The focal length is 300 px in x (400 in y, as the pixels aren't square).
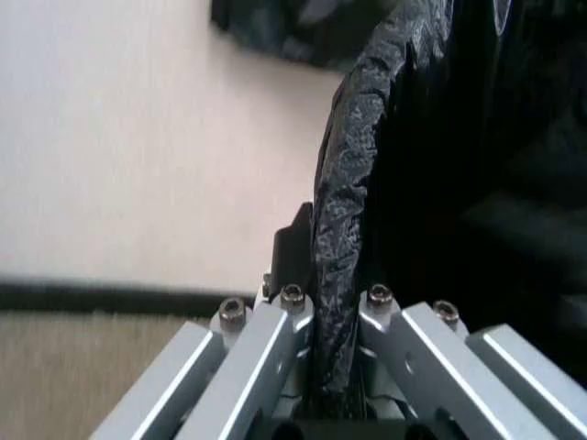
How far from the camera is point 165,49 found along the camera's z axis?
418 mm

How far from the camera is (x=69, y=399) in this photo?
0.426 meters

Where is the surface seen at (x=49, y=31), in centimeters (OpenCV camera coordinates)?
(-30.8, -18.5, 38.1)

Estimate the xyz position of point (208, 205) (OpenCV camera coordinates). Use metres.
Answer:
(-0.141, -0.023, 0.517)

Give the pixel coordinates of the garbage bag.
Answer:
[344, 228]

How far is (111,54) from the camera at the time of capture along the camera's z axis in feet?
1.328

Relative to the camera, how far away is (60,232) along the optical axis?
0.473m

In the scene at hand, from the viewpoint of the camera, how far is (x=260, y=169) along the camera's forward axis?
20.29 inches

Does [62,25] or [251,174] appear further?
[251,174]

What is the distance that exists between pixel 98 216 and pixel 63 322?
158 millimetres

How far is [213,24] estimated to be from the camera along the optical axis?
400 millimetres

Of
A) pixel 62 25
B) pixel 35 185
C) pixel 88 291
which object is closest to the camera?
pixel 62 25

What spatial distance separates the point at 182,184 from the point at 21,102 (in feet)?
0.721

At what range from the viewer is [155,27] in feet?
1.331

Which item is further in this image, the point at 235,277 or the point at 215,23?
the point at 235,277

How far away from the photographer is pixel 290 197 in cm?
54.8

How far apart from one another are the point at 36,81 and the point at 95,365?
32.1 centimetres

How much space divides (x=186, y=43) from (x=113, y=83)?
111mm
